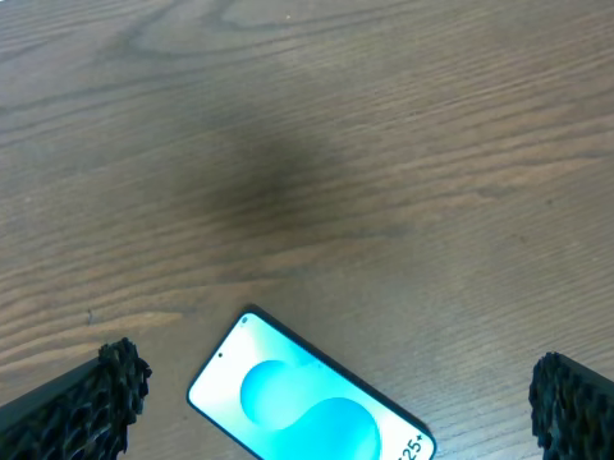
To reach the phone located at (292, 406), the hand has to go left.
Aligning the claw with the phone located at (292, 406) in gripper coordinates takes 1.1 inches to the left and 6.0 inches down.
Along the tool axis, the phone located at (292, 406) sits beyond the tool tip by 4.9 inches.
